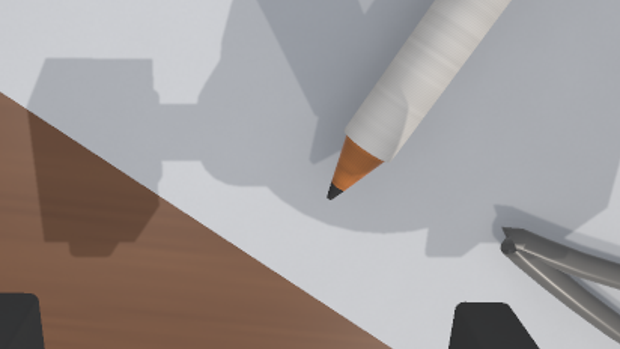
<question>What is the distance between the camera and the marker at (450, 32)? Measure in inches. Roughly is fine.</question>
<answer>~4 inches</answer>
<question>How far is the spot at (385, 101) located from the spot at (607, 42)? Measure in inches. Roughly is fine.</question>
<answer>~2 inches</answer>
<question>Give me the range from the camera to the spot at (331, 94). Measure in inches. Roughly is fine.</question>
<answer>~5 inches</answer>
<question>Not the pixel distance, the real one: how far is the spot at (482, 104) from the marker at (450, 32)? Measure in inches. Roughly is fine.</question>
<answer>~1 inch</answer>
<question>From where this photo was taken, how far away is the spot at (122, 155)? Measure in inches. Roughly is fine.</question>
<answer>~5 inches</answer>
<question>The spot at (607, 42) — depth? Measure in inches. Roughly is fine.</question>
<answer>~5 inches</answer>
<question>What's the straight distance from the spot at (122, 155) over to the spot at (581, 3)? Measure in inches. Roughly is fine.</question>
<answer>~4 inches</answer>
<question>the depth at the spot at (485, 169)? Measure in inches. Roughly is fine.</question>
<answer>~5 inches</answer>
